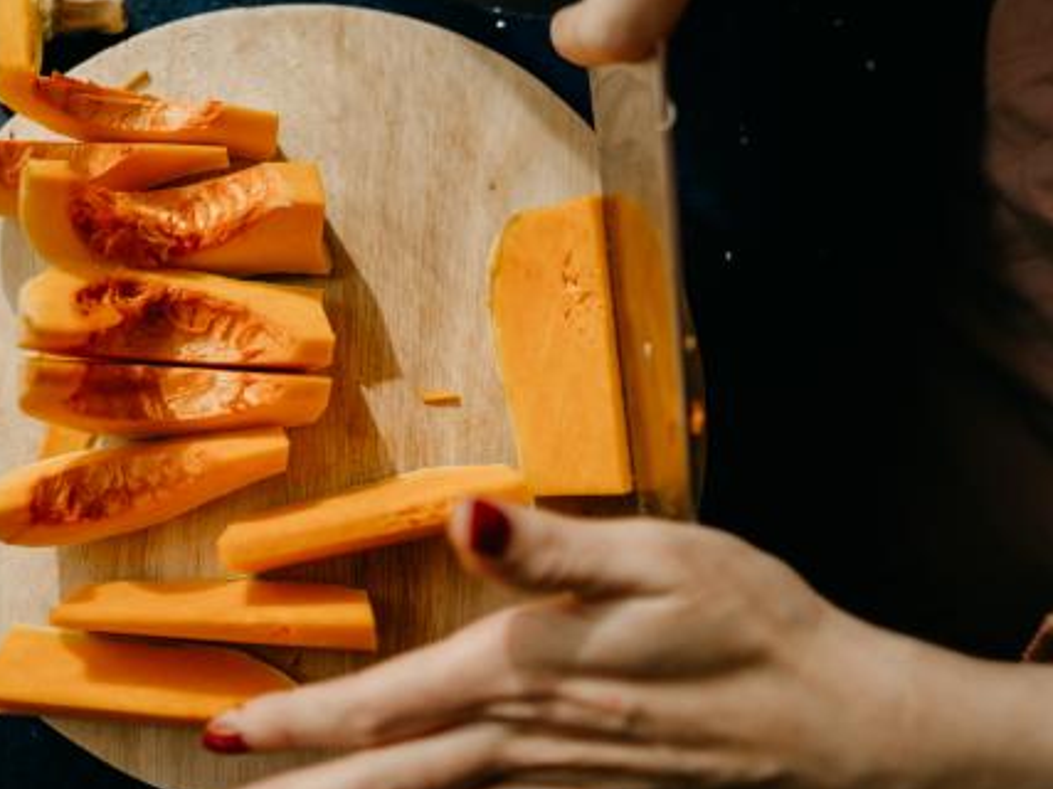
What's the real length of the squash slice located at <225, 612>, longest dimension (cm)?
9.7 cm, roughly.

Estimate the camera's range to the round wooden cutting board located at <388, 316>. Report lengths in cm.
The round wooden cutting board located at <388, 316> sits about 47.5 cm away.

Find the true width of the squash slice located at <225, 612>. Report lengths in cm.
About 1.8 cm across.

